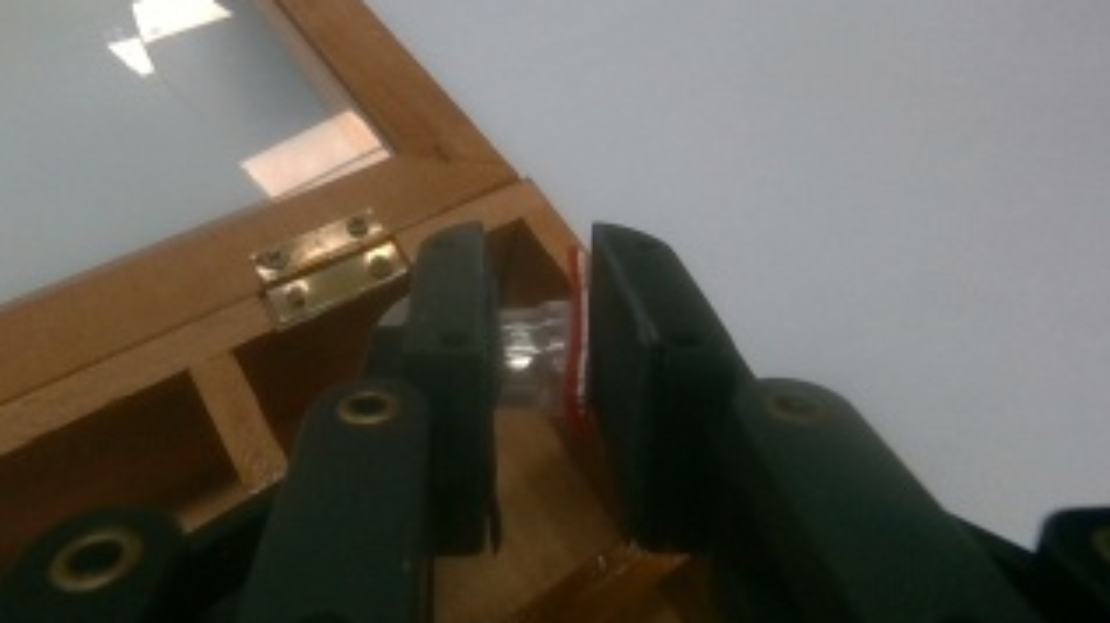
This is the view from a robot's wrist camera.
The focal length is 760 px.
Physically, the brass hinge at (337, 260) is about 2.5 cm in length.
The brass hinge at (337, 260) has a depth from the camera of 13.5 cm.
